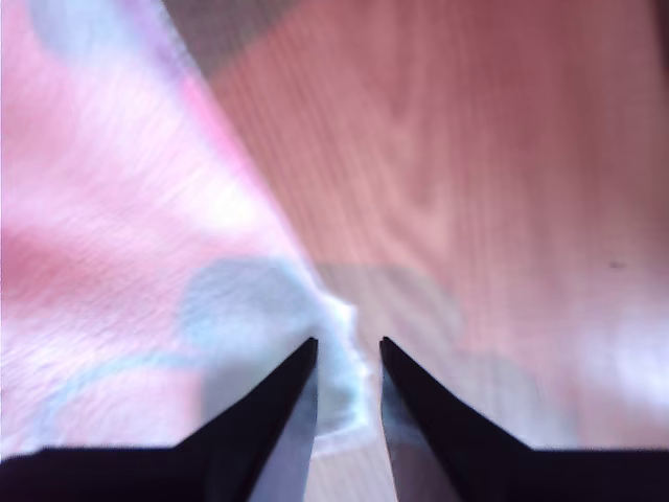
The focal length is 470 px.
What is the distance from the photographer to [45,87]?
0.139 metres

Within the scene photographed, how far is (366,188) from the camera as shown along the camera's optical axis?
6.84 inches

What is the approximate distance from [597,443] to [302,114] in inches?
7.53

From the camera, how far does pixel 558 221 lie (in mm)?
200

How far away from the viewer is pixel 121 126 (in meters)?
0.147

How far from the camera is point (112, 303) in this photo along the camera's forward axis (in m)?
0.148

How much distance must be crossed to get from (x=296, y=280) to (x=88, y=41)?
0.321 feet

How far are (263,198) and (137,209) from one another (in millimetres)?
40

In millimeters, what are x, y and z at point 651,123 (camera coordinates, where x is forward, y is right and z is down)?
(212, 139, -58)

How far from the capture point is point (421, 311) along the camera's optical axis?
0.183m

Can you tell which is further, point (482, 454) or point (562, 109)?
point (562, 109)

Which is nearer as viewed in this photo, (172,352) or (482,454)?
(482,454)

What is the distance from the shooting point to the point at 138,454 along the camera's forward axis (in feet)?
0.184

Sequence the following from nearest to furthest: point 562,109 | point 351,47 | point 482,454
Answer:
point 482,454 → point 351,47 → point 562,109

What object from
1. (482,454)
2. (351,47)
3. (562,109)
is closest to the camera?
(482,454)

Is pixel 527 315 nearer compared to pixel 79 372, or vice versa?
pixel 79 372

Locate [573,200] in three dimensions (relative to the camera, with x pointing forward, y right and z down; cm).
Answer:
(20.1, 9.8, -2.3)

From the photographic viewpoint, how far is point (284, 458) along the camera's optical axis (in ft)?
0.290

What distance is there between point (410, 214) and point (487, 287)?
4.5 centimetres

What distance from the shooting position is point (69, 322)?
0.144 m

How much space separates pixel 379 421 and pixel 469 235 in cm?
8.0

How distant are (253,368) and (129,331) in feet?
0.139

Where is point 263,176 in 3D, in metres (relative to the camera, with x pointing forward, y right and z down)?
(0.162, -0.027, -0.027)
